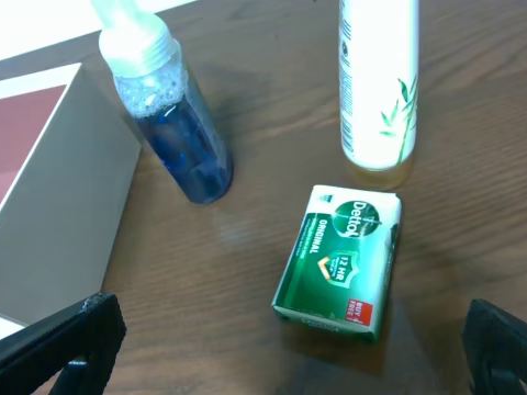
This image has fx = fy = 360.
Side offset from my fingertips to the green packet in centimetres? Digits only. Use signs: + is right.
2.3

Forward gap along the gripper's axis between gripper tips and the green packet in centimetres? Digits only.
8.1

